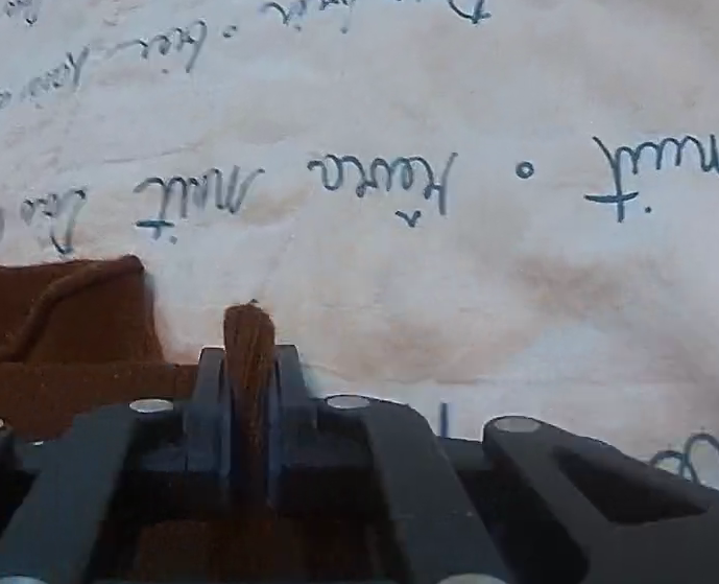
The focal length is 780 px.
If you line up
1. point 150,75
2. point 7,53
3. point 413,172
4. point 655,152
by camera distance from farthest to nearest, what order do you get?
point 7,53, point 150,75, point 413,172, point 655,152

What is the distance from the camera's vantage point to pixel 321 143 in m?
0.192

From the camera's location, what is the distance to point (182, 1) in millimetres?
257

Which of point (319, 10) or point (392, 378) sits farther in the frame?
point (319, 10)

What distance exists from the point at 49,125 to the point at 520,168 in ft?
0.595

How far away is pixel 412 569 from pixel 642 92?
4.71 inches

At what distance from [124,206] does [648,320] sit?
0.497 ft

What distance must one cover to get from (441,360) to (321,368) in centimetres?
2.6

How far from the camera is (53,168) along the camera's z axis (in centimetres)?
24.7

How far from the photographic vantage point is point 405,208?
6.68 inches

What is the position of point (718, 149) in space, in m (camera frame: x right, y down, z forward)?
(0.069, -0.025, 0.135)

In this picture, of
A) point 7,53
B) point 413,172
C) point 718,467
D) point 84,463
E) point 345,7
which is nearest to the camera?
point 84,463

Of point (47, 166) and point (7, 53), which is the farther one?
point (7, 53)

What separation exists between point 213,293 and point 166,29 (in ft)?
0.386

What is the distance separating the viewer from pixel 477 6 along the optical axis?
0.187 meters

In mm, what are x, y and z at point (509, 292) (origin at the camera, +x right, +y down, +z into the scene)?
(29, 0, 148)

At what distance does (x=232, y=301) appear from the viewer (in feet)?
0.593

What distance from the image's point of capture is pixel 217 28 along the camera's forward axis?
0.238m

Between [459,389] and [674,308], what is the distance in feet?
0.136

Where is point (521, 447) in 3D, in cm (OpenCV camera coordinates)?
(1.9, 1.8, 8.7)

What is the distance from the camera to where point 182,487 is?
9.0cm

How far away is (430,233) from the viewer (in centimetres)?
16.4

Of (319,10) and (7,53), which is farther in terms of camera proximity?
(7,53)
